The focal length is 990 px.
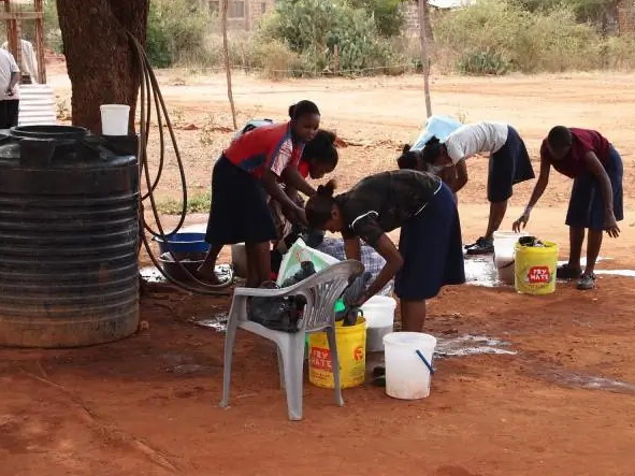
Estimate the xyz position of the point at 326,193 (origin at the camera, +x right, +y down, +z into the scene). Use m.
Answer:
(0.04, -0.21, 4.70)

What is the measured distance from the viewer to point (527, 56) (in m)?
28.0

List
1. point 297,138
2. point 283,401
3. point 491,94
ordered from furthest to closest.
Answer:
1. point 491,94
2. point 297,138
3. point 283,401

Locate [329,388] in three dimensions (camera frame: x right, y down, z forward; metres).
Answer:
(0.06, 0.75, 4.96)

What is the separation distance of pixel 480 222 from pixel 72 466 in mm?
6628

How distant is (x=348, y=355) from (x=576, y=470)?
138 cm

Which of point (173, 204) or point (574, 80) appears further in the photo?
point (574, 80)

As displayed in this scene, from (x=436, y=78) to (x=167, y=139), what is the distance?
11.5 m

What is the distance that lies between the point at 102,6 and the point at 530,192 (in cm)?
655

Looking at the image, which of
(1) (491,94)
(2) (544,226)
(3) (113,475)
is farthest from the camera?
(1) (491,94)

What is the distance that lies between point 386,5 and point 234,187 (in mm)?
26567

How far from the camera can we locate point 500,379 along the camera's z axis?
17.0 feet

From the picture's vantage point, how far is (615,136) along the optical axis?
51.9ft

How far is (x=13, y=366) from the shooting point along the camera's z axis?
5.30 m

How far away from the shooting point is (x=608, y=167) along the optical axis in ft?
23.8

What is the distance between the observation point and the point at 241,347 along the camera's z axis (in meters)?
5.80

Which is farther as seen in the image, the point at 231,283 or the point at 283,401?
the point at 231,283

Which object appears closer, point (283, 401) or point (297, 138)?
point (283, 401)

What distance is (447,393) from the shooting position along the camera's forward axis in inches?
194

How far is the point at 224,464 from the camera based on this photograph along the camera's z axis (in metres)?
3.98

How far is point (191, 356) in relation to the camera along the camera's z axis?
18.3 ft

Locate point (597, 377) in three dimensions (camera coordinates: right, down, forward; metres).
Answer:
(1.47, 0.73, 5.23)

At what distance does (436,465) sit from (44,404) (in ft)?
6.31
